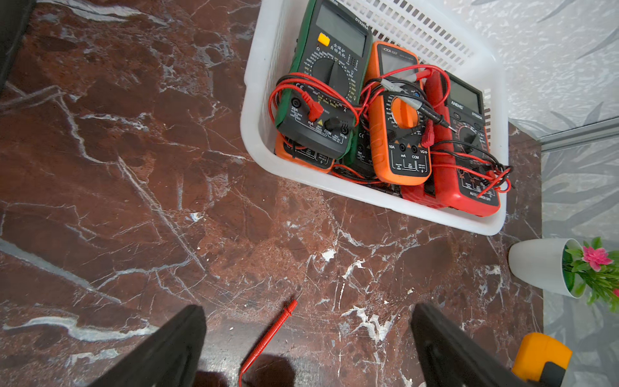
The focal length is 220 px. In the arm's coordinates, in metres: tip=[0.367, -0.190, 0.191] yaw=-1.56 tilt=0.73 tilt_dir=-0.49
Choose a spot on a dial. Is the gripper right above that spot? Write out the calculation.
Dial: pixel (327, 70)
Where the gripper would land: (247, 261)
Gap right in the image ≈ 0.060 m
Gap up in the image ≈ 0.186 m
Image right, in the arm's axes = (cos(yaw), sin(yaw)) = (cos(-1.56), sin(-1.56)) = (0.011, -1.000)
Image up, in the arm's axes = (-sin(yaw), cos(yaw)) = (1.000, 0.011)
Move = gap right × image right + gap up × image up = 0.060 × (0.011, -1.000) + 0.186 × (1.000, 0.011) = (0.187, -0.058) m
New position = tip + move = (0.367, -0.190) + (0.187, -0.058) = (0.554, -0.248) m
Length of the move = √(0.187² + (-0.058)²) = 0.196 m
Lined up (within 0.02 m)? 0.196 ≥ 0.02, so no
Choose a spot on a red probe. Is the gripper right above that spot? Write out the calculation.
Red probe: pixel (287, 313)
Where the gripper would land: (247, 261)
Gap right in the image ≈ 0.047 m
Gap up in the image ≈ -0.059 m
Image right, in the arm's axes = (cos(yaw), sin(yaw)) = (cos(-1.56), sin(-1.56)) = (0.011, -1.000)
Image up, in the arm's axes = (-sin(yaw), cos(yaw)) = (1.000, 0.011)
Move = gap right × image right + gap up × image up = 0.047 × (0.011, -1.000) + (-0.059) × (1.000, 0.011) = (-0.058, -0.048) m
New position = tip + move = (0.367, -0.190) + (-0.058, -0.048) = (0.309, -0.238) m
Length of the move = √((-0.058)² + (-0.048)²) = 0.075 m
Lined up (within 0.02 m)? 0.075 ≥ 0.02, so no
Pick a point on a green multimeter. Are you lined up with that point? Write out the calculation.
Green multimeter: pixel (334, 43)
Where the gripper would land: (247, 261)
Gap right in the image ≈ 0.069 m
Gap up in the image ≈ 0.221 m
Image right, in the arm's axes = (cos(yaw), sin(yaw)) = (cos(-1.56), sin(-1.56)) = (0.011, -1.000)
Image up, in the arm's axes = (-sin(yaw), cos(yaw)) = (1.000, 0.011)
Move = gap right × image right + gap up × image up = 0.069 × (0.011, -1.000) + 0.221 × (1.000, 0.011) = (0.222, -0.067) m
New position = tip + move = (0.367, -0.190) + (0.222, -0.067) = (0.589, -0.257) m
Length of the move = √(0.222² + (-0.067)²) = 0.232 m
Lined up (within 0.02 m)? 0.232 ≥ 0.02, so no
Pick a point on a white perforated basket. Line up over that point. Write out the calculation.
White perforated basket: pixel (416, 24)
Where the gripper would land: (247, 261)
Gap right in the image ≈ 0.201 m
Gap up in the image ≈ 0.295 m
Image right, in the arm's axes = (cos(yaw), sin(yaw)) = (cos(-1.56), sin(-1.56)) = (0.011, -1.000)
Image up, in the arm's axes = (-sin(yaw), cos(yaw)) = (1.000, 0.011)
Move = gap right × image right + gap up × image up = 0.201 × (0.011, -1.000) + 0.295 × (1.000, 0.011) = (0.297, -0.198) m
New position = tip + move = (0.367, -0.190) + (0.297, -0.198) = (0.664, -0.388) m
Length of the move = √(0.297² + (-0.198)²) = 0.357 m
Lined up already (within 0.02 m)? 0.357 ≥ 0.02, so no
